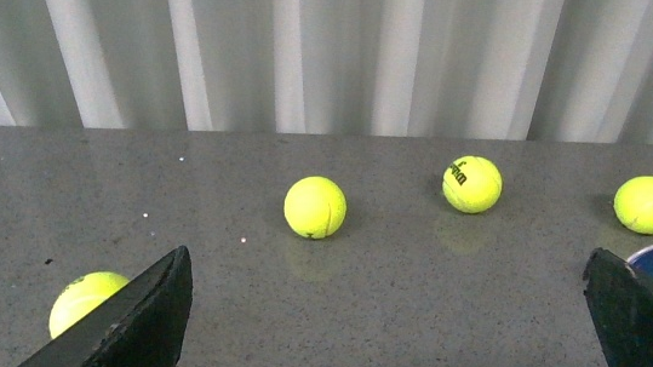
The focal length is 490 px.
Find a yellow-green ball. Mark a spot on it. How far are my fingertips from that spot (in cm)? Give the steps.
Where the fingertips would meet: pixel (383, 268), depth ≈ 10.2 cm
Yellow-green ball: pixel (647, 202), depth ≈ 53.8 cm
Ahead = object depth − fingertip depth = 53.8 − 10.2 = 43.6 cm
Right of the fingertips ≈ 33.5 cm
Down from the fingertips ≈ 1.9 cm
Distance = √(ahead² + right² + down²) = √(43.6² + 33.5² + 1.9²) = 55.0 cm
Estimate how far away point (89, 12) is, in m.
0.629
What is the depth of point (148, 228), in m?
0.530
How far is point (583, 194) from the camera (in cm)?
63.9
